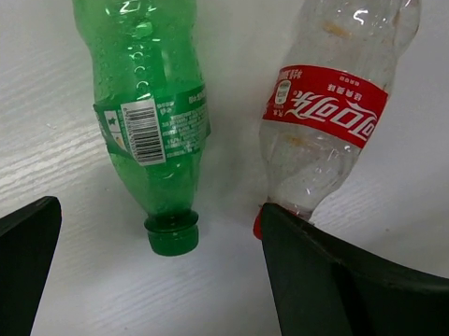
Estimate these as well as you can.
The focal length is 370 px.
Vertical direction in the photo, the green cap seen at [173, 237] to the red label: up.
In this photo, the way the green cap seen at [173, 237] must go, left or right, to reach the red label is right.
